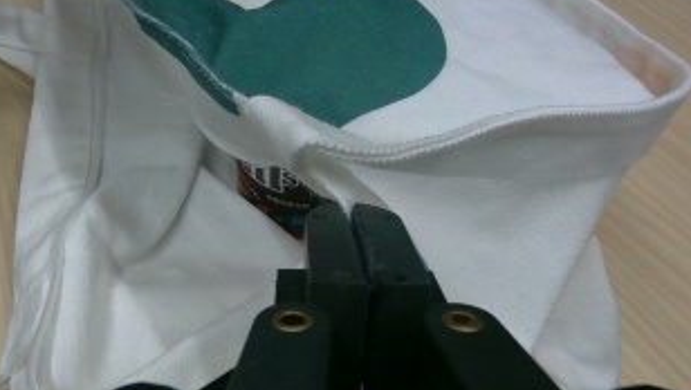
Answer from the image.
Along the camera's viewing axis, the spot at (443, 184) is 13.7 cm out.
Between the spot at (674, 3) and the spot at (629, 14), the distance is 5.1 cm.
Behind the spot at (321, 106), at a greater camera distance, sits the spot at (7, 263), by 6.3 cm.
